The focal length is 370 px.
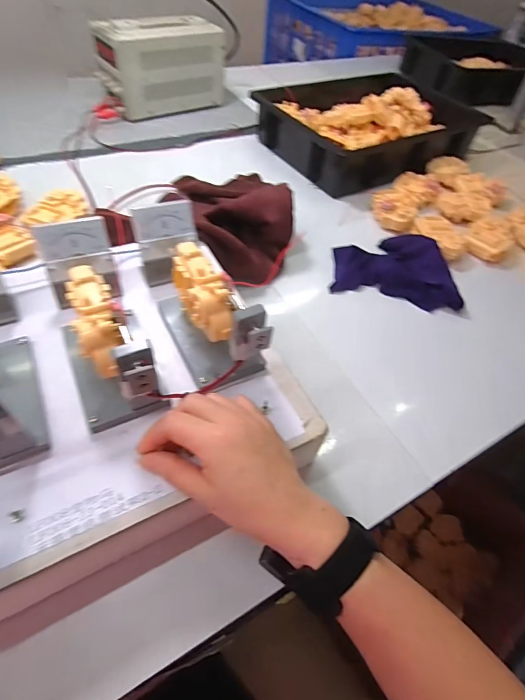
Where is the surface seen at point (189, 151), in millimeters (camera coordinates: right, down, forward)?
(-149, -404, 761)

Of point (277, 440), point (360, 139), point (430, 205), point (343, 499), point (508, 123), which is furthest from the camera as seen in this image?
point (508, 123)

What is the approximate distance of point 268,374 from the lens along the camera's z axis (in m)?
0.363

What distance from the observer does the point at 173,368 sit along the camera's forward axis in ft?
1.171

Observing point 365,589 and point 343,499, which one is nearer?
point 365,589

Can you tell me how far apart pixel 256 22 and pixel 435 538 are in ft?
8.774

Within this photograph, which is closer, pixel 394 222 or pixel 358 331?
pixel 358 331

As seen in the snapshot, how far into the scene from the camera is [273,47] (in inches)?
64.58

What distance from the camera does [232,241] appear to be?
0.490 meters

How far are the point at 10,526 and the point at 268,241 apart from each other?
0.435 meters

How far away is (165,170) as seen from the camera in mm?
714

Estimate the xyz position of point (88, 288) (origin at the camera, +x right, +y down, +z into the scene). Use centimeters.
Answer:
(-14.2, -5.1, 30.5)

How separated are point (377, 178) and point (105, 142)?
54.7cm

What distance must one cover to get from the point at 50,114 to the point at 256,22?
1.905 m

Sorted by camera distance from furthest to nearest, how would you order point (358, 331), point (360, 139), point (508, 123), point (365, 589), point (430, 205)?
point (508, 123) > point (360, 139) > point (430, 205) > point (358, 331) > point (365, 589)

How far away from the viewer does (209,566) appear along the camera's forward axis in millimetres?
354

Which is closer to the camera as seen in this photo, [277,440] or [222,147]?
[277,440]

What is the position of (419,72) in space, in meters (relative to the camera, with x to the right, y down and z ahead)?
(0.482, -0.848, 1.146)

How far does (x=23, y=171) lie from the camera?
0.641 m

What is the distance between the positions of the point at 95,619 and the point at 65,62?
1.588 m

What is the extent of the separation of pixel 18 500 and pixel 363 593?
0.249 m

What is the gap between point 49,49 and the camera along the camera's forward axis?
1.182 metres

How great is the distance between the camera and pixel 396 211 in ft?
2.132
